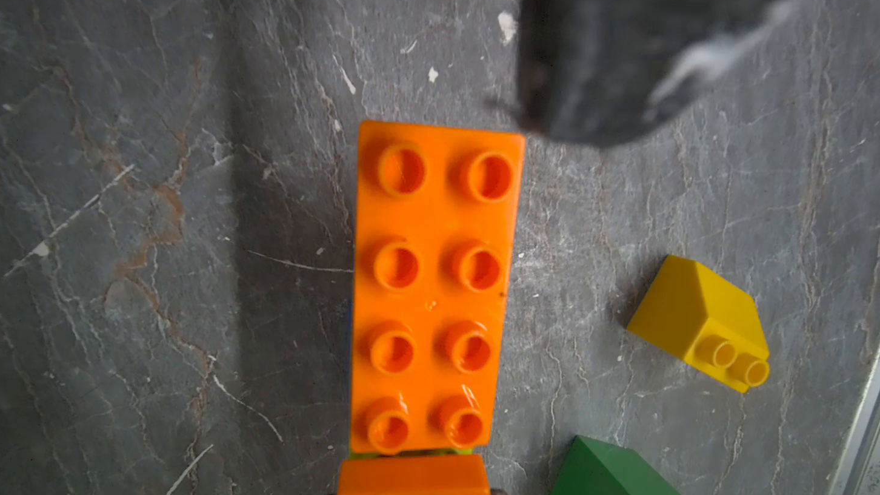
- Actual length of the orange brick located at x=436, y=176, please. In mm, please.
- Best guess, 58 mm.
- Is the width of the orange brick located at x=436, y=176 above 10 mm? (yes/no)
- yes
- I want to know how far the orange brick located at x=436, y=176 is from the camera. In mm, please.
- Estimated at 72 mm.
